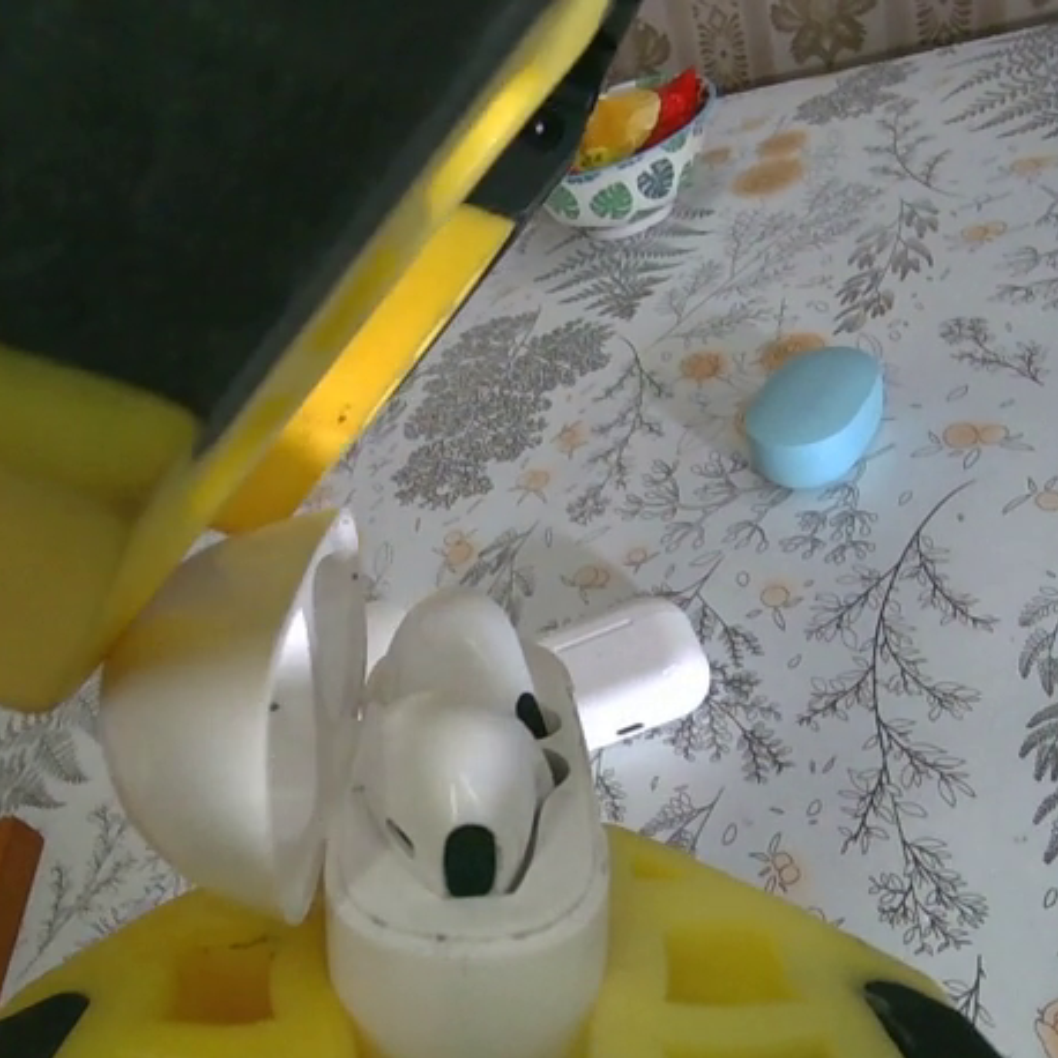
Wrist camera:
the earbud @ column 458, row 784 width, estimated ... 1.3 cm.
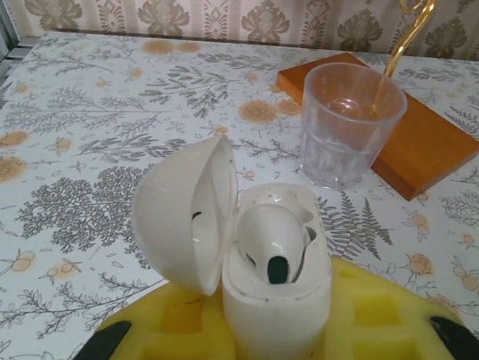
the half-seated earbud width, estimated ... 1.4 cm.
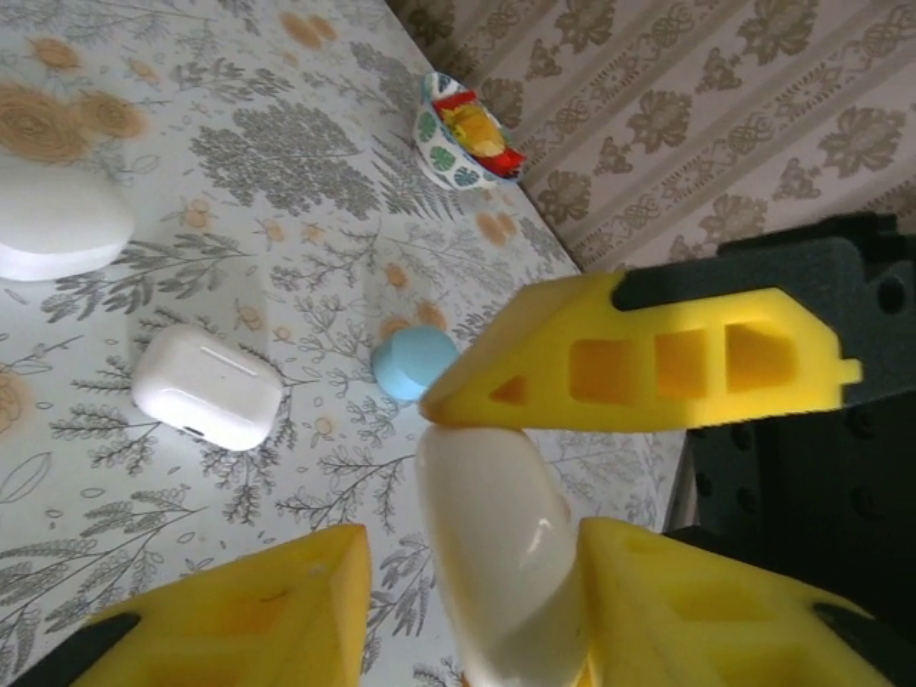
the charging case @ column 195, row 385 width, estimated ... 4.0 cm.
